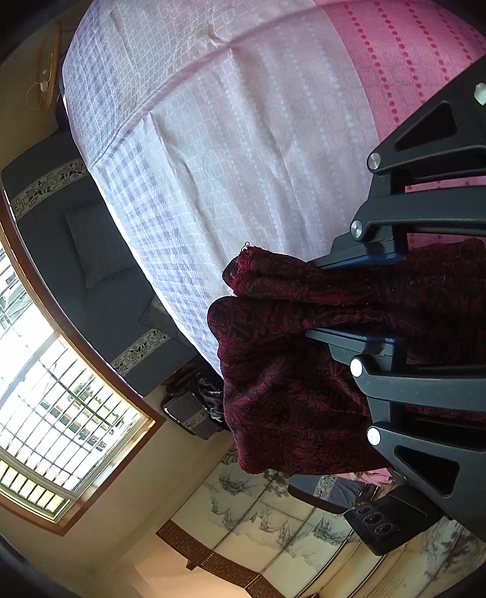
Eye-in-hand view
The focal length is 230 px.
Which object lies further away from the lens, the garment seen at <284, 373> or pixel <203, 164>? pixel <203, 164>
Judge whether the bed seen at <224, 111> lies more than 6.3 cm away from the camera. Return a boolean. true
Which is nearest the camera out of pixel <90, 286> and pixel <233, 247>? pixel <233, 247>
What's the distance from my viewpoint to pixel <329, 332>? 9.3 cm
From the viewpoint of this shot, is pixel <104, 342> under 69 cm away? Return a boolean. false
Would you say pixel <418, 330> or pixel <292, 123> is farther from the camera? pixel <292, 123>
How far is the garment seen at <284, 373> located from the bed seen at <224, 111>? 19.1 cm
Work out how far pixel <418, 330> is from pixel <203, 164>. 20.9 cm
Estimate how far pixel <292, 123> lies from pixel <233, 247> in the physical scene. 14.2 cm
